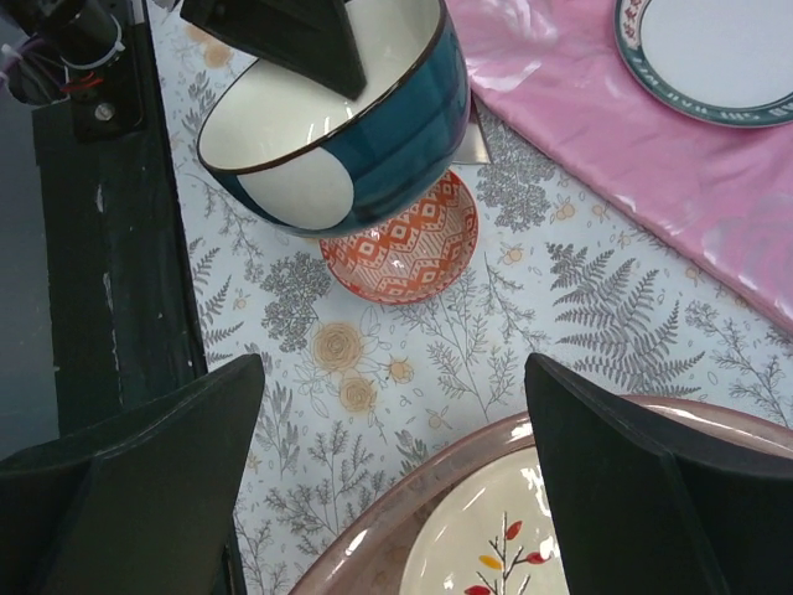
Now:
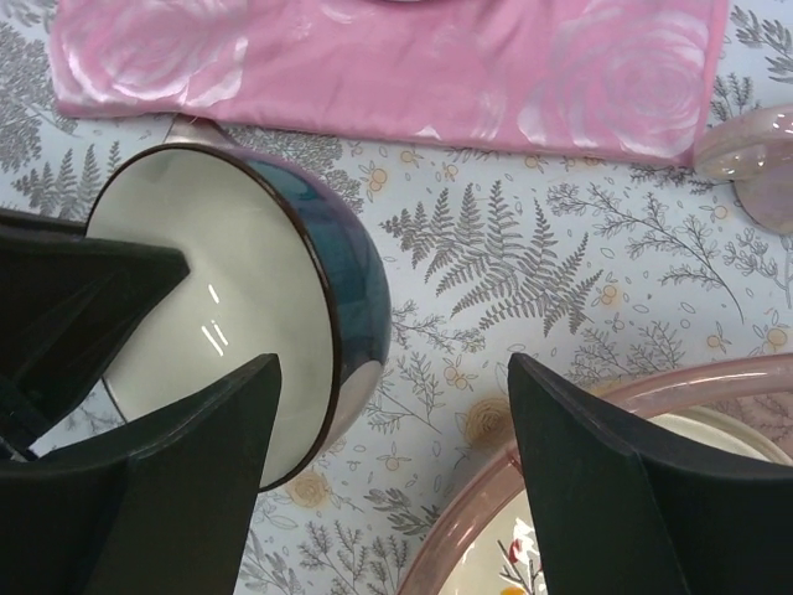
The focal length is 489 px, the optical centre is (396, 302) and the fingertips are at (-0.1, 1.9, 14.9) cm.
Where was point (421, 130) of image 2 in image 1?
[624, 196]
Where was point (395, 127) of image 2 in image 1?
[606, 183]
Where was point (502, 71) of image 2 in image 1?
[711, 194]
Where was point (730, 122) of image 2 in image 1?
out of view
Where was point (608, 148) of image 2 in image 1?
[764, 297]
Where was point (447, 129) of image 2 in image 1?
[644, 207]
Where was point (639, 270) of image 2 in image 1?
[731, 408]
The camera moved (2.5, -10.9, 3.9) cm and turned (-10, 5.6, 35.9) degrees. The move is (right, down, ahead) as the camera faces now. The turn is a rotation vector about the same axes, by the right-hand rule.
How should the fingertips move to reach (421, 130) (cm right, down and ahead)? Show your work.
Same point in image 1: (624, 196)
Lens distortion: small
Corrected for the turn = (624, 196) rotated by (10, -5.6, -35.9) degrees = (451, 5)
Shift in y = 5 - 130 = -125 px
Pixels from centre = 5 - 302 = -297 px
Depth = (focal length * move down - pixels from centre * move ahead) / shift = (489 * (-10.9) - (-297) * 3.9) / (-125) = (-5330.1 - (-1158.3)) / (-125) = -4171.8 / (-125) = 33.4 cm
Right of the camera = (x - centre x) * depth / focal length = (421 - 396) * 33.4 / 489 = 1.7 cm
Down from the camera = (y - centre y) * depth / focal length = (130 - 302) * 33.4 / 489 = -11.7 cm
From the fingertips = (right, down, depth) - fingertips = (1.7, -11.7, 33.4) - (-0.1, 1.9, 14.9) = (1.8, -13.6, 18.5) cm
If I closed now, would that point be between the fingertips? no
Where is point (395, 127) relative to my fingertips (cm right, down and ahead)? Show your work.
Same point in image 1: (606, 183)
Lens distortion: small
Corrected for the turn = (606, 183) rotated by (10, -5.6, -35.9) degrees = (428, 4)
Shift in y = 4 - 127 = -123 px
Pixels from centre = 4 - 302 = -298 px
Depth = (focal length * move down - pixels from centre * move ahead) / shift = (489 * (-10.9) - (-298) * 3.9) / (-123) = (-5330.1 - (-1162.2)) / (-123) = -4167.9 / (-123) = 33.9 cm
Right of the camera ≈ -0.1 cm
Down from the camera ≈ -12.3 cm
From the fingertips = (right, down, depth) - fingertips = (-0.1, -12.3, 33.9) - (-0.1, 1.9, 14.9) = (0.0, -14.2, 19.0) cm
If I closed now, would that point be between the fingertips? no
